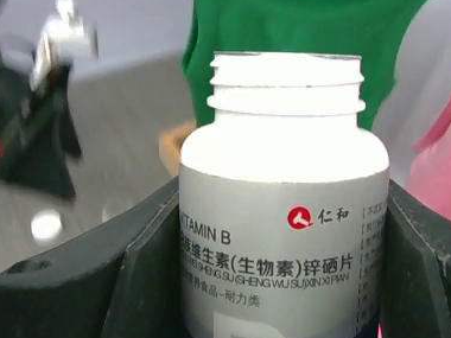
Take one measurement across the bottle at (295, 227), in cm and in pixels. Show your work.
Real size ~ 4.4 cm
Opposite edges: (182, 227), (382, 227)
Size in pixels = 382 - 182 = 200 px
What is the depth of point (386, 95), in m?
0.659
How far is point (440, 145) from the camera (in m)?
0.566
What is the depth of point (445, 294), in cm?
6.8
